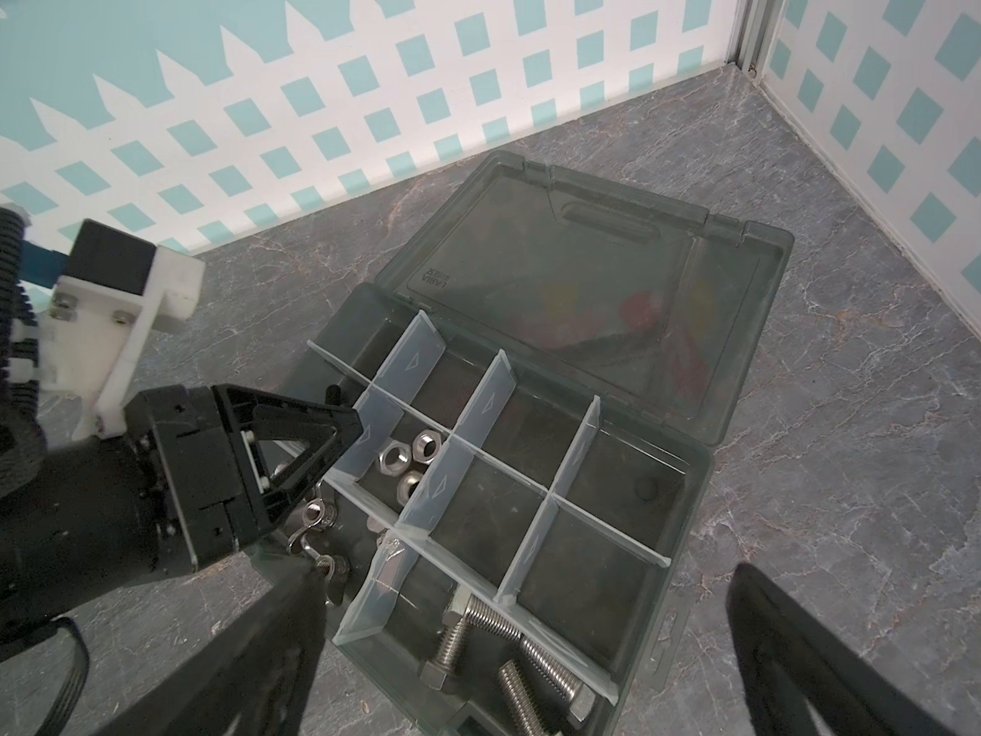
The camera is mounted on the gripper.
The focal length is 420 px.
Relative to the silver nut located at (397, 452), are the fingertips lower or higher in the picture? Lower
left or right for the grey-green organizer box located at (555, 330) right
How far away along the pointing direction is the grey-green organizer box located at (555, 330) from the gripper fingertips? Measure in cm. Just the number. 26.4
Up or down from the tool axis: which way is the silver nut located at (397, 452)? down
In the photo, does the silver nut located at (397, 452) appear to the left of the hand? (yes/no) Yes
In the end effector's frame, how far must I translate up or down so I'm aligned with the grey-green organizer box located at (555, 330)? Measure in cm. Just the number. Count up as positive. -5.2
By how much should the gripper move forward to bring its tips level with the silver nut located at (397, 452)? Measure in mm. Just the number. 201
